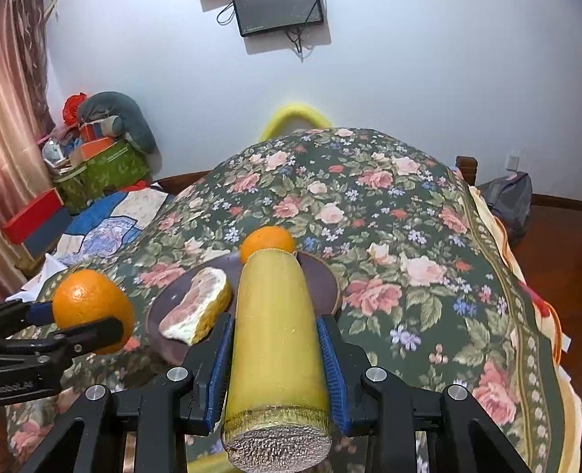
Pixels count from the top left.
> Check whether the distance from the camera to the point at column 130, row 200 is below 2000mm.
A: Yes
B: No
A: Yes
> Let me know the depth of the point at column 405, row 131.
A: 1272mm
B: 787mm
A: 1272mm
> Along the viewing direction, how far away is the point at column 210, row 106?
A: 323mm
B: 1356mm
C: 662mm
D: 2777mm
B: 1356mm
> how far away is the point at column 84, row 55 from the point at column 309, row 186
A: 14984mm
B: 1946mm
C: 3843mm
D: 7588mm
B: 1946mm
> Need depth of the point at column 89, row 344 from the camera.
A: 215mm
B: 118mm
B: 118mm
